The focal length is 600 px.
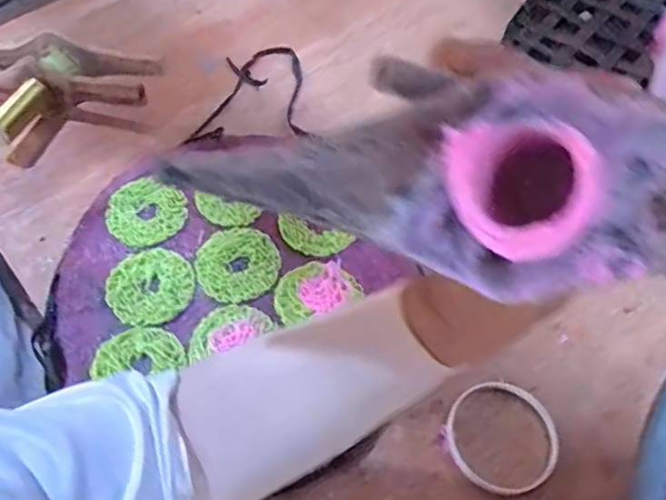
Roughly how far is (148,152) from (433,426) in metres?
0.422

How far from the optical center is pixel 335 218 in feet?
0.701

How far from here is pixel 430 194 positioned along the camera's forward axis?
7.76 inches

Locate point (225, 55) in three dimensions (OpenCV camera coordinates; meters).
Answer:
(-0.139, -0.252, 0.778)

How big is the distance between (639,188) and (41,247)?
22.90 inches

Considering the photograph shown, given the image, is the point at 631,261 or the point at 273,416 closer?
the point at 631,261

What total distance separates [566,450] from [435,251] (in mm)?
380

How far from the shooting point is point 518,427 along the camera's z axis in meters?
0.514

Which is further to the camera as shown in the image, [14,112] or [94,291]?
[14,112]

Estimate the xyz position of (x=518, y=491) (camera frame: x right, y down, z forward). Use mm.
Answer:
(147, 192, 487)

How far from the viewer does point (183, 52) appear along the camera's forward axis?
0.790 m

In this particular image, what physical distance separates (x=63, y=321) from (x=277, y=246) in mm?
209

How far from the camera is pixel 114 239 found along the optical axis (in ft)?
1.974

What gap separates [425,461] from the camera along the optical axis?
1.636 feet

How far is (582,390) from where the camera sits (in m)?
0.533

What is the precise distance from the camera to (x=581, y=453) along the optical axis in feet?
1.643

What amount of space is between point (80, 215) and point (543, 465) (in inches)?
19.70

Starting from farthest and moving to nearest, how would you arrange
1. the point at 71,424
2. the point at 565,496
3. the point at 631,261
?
the point at 565,496 → the point at 71,424 → the point at 631,261

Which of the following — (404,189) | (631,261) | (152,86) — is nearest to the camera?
(631,261)

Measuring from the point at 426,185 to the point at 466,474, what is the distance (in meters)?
0.366

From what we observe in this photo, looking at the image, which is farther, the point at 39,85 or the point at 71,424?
the point at 39,85

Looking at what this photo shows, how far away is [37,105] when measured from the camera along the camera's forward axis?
2.240ft

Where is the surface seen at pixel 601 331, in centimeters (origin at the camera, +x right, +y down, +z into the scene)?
(24.8, 7.5, 56.7)
